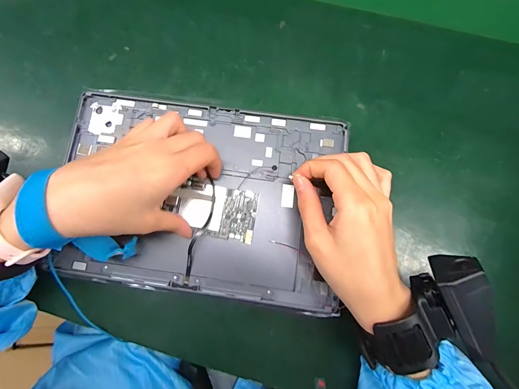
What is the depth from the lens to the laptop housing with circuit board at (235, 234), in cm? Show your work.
Opposite edges: (54, 265), (339, 301)
Actual size across the view ≈ 26.2 cm
Size in pixels = √((339 − 54)² + (301 − 265)²) = 287 px
Focal length ≈ 290 px
Distance = focal length × actual size ÷ size in pixels = 290 × 26.2 ÷ 287 = 26.5 cm
